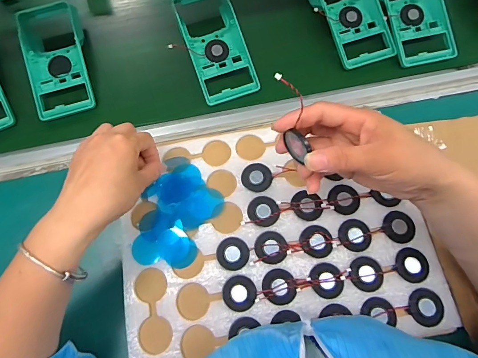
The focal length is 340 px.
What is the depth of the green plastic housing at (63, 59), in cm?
50.8
